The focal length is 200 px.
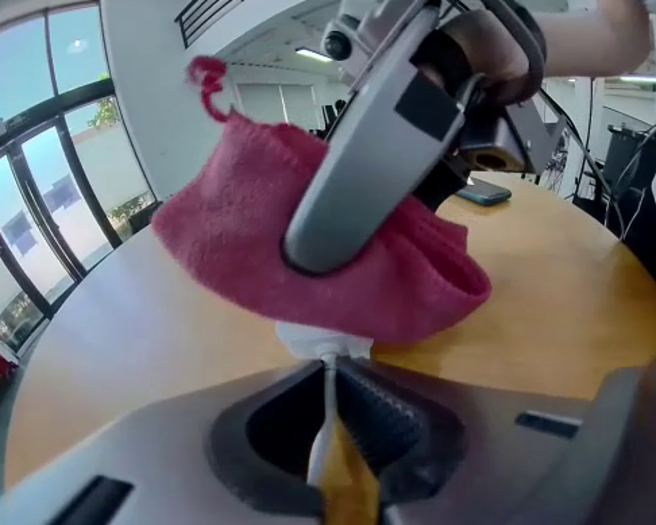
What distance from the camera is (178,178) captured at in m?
3.097

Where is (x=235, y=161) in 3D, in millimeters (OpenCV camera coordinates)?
(-42, -46, 82)

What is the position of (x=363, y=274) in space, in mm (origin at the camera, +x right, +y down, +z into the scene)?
(18, 6, 99)

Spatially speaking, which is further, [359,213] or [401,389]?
[359,213]

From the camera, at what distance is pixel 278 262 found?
0.095 m

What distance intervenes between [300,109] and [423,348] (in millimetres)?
6696

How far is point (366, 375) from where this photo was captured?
0.219 ft

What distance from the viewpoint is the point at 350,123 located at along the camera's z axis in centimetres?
6.5

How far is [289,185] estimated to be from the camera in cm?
8.6

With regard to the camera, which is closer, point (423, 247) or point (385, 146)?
point (385, 146)

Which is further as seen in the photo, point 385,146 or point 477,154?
point 477,154

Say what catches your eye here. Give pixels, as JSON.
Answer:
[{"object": "cord", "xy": [327, 379]}]

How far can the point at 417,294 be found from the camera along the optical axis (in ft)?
0.344

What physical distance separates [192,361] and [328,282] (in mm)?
125

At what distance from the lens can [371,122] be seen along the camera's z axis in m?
0.063

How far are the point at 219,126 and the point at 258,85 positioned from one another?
164.4 cm

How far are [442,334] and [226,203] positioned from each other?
5.78 inches

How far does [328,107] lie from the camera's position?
5.469 meters
